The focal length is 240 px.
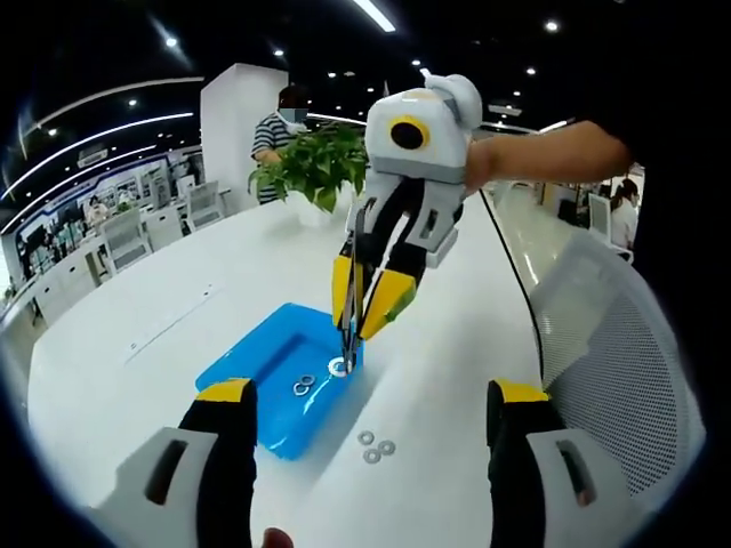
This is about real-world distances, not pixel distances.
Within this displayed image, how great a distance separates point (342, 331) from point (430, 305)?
0.26 m

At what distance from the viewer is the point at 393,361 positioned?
11.16 inches

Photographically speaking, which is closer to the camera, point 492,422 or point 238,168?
point 492,422

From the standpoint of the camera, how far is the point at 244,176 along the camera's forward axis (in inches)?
102.40

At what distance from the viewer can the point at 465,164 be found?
0.15 metres

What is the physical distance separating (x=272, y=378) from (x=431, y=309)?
0.25m

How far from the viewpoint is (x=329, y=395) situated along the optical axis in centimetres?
21.0

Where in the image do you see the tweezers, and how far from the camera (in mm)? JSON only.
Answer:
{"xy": [351, 349], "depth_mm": 155}

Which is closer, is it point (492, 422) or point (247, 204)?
point (492, 422)

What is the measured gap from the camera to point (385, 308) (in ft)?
0.48

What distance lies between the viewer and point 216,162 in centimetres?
259.8

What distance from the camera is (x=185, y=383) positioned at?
22.6 centimetres

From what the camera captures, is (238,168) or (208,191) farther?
(238,168)

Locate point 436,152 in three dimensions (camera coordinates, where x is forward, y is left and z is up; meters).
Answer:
(0.144, -0.044, 0.083)

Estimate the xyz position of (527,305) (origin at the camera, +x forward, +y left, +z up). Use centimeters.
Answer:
(36.7, -28.0, -5.4)

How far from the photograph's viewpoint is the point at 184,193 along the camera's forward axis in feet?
7.82

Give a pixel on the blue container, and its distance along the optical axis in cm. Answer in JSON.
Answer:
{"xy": [257, 372], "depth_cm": 25.3}

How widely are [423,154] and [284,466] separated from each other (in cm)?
28.3

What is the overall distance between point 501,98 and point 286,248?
557.8cm
